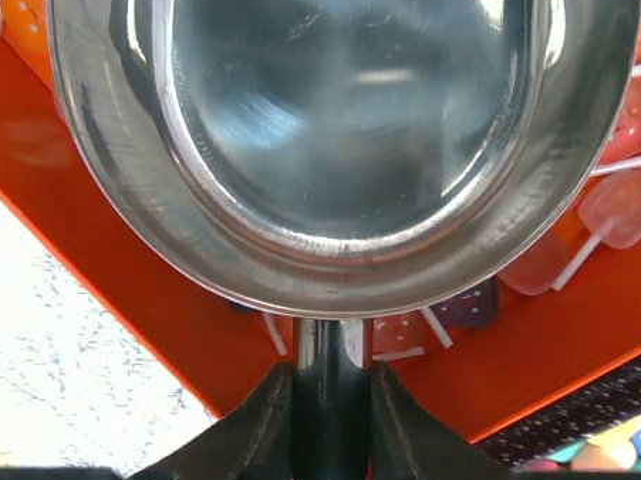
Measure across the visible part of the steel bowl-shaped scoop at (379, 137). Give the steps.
Real size ≈ 9.8 cm
Endpoints: (76, 137), (606, 137)
Size in pixels = 606 − 76 = 530 px
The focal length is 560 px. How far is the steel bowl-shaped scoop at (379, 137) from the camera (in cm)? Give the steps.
Distance = focal length × real size / size in pixels = 560 × 9.8 / 530 = 10.4 cm
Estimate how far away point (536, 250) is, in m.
0.169
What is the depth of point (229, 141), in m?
0.112
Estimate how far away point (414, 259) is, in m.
0.111
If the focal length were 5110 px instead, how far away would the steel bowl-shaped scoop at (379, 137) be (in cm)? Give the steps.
Distance = focal length × real size / size in pixels = 5110 × 9.8 / 530 = 94.5 cm
